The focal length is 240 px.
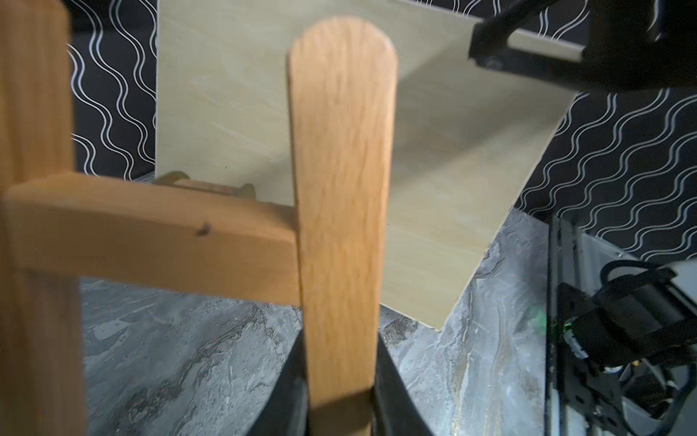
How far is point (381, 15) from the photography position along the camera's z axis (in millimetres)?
215

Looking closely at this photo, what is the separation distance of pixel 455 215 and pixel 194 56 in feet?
1.088

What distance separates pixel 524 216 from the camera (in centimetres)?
56.5

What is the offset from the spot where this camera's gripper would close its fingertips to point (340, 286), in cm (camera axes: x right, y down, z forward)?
(-0.1, -3.2, -3.5)

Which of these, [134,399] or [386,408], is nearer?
[386,408]

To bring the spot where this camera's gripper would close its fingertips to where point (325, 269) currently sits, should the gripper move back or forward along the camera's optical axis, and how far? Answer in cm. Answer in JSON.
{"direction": "back", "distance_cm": 3.6}

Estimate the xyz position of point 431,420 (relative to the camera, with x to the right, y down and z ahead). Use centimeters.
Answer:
(10.1, 23.1, 28.2)

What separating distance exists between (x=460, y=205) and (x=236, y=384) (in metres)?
0.308

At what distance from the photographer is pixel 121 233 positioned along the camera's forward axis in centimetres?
6.4

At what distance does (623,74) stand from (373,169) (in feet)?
0.484

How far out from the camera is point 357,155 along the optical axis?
0.170 ft

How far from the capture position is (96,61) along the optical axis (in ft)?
1.164

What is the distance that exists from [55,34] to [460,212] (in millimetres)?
276

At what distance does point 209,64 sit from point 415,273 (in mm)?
325

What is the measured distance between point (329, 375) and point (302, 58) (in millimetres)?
73

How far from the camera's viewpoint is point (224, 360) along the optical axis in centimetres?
29.0

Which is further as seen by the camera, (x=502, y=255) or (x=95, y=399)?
(x=502, y=255)

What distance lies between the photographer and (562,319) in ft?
1.284

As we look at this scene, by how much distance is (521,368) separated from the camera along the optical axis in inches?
13.29

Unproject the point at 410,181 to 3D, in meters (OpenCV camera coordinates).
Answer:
(0.069, -0.026, 0.255)

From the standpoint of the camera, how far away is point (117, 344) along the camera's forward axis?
282mm

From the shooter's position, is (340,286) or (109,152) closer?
(340,286)

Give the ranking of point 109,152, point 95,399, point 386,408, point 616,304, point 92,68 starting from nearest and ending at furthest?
point 386,408 → point 95,399 → point 616,304 → point 92,68 → point 109,152

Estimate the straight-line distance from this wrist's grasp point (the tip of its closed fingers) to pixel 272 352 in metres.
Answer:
0.255

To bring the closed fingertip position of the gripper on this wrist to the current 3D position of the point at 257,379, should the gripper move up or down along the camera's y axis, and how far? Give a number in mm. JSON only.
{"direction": "down", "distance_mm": 136}

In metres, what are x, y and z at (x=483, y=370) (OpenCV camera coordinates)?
(0.188, 0.205, 0.328)

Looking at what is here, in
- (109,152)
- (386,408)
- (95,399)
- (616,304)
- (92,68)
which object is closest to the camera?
(386,408)
